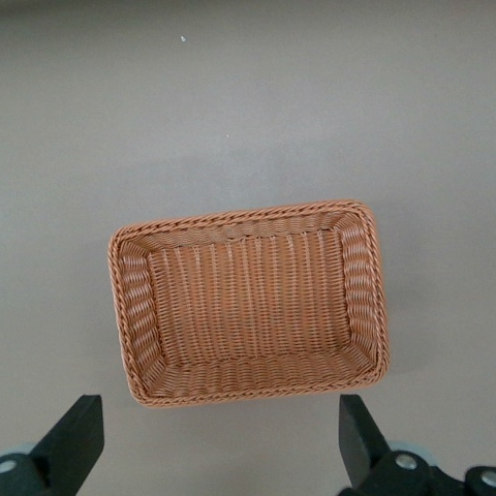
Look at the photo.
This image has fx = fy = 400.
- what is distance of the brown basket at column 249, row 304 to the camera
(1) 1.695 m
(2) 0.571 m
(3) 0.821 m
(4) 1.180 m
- (2) 0.571 m
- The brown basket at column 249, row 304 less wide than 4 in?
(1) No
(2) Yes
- (1) No
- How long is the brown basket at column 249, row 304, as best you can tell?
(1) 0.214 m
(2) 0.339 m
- (2) 0.339 m
